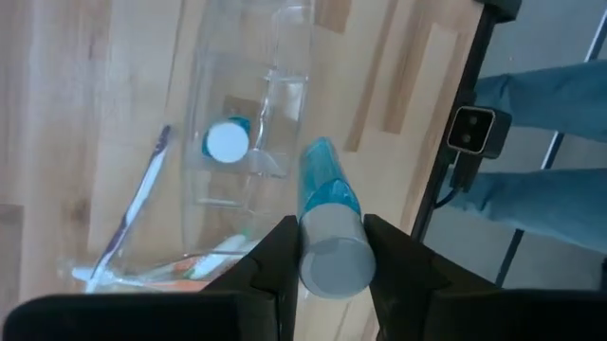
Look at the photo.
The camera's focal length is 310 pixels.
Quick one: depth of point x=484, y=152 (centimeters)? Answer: 29.0 cm
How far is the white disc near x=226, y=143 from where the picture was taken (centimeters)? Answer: 16.9 cm
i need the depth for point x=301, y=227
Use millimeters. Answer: 96 mm
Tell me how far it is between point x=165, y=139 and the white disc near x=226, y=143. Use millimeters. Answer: 105 mm
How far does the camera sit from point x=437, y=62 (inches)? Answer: 12.0 in
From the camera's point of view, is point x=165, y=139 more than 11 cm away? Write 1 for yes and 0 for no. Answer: 1
